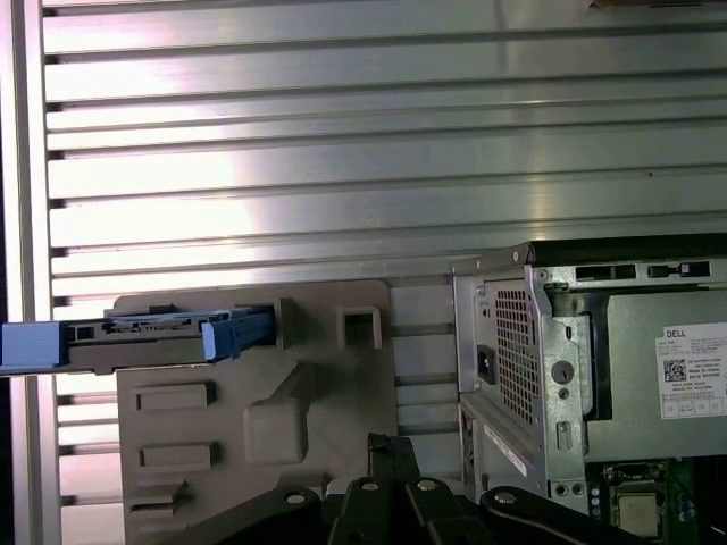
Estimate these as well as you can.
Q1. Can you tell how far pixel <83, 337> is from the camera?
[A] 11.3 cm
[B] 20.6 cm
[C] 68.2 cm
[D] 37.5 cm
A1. B

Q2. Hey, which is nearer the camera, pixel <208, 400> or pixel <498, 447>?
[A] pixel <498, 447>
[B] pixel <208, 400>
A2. A

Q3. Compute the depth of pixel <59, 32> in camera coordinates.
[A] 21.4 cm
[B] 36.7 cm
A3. B

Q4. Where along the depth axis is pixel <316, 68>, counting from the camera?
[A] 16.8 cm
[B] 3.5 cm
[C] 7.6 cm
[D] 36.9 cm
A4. D

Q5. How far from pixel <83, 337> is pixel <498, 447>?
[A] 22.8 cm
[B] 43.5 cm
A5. A

